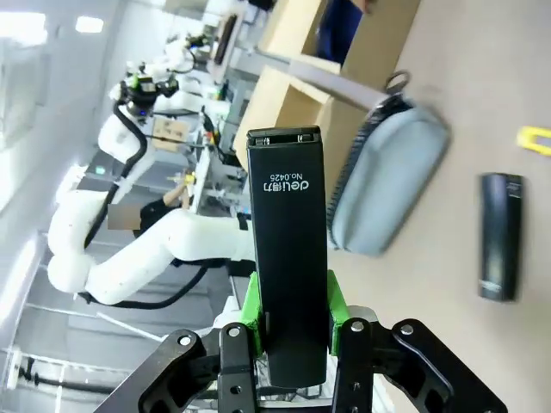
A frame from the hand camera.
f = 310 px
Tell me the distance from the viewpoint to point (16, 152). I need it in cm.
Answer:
218.0 centimeters
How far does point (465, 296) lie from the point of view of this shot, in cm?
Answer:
28.2 centimeters
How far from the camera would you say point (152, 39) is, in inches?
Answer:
184.5 inches
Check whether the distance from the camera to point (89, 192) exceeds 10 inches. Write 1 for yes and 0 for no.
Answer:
1
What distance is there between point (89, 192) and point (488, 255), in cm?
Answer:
89.9 centimeters
